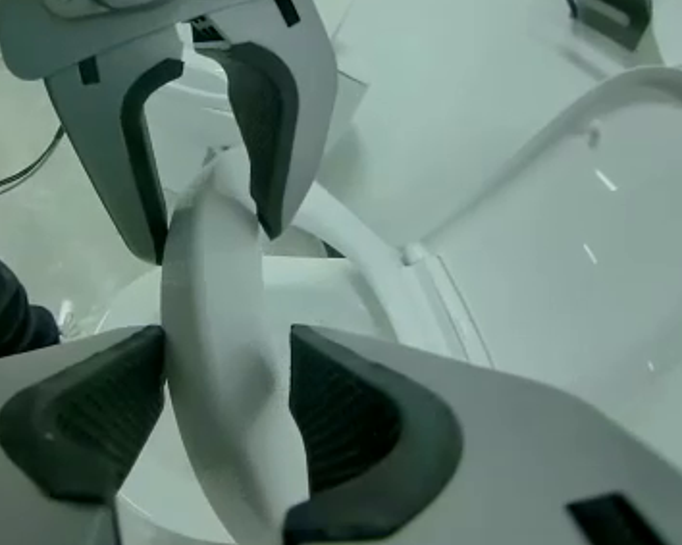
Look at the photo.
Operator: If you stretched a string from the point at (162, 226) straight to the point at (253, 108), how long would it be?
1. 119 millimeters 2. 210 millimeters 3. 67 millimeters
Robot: 3.
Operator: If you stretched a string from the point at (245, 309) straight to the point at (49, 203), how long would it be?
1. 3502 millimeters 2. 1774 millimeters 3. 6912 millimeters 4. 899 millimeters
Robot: 4.
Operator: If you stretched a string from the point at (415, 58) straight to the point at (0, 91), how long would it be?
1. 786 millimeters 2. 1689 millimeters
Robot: 2.
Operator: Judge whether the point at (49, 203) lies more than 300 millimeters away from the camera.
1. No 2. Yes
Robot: 2.
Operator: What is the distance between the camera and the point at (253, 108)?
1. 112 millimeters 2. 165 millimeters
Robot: 1.
